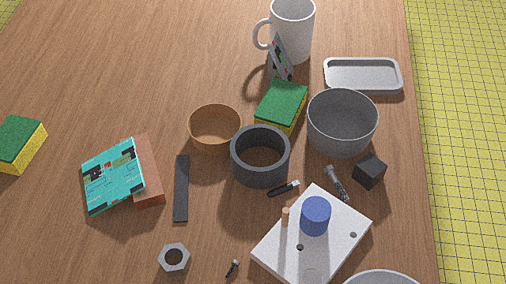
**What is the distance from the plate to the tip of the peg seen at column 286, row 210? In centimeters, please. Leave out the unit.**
4.0

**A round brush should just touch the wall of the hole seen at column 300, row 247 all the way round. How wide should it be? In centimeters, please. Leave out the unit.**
1.1

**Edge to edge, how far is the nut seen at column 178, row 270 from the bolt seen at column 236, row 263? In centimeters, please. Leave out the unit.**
5.2

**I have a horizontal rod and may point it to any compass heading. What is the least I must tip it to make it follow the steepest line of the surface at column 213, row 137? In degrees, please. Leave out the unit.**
0

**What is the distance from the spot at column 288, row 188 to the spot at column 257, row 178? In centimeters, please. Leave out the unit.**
5.2

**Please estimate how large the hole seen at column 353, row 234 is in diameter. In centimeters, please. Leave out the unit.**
1.0

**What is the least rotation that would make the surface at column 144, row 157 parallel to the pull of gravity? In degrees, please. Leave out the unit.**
90

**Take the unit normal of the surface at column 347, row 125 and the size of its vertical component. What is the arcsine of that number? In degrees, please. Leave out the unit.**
90

